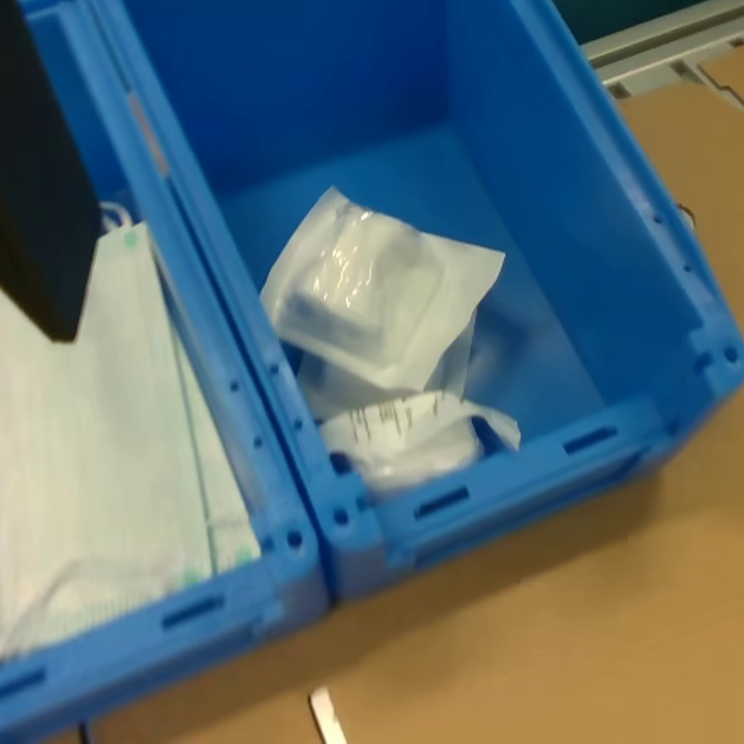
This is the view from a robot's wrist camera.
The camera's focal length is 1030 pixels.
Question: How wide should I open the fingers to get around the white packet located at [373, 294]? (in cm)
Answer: 7.9

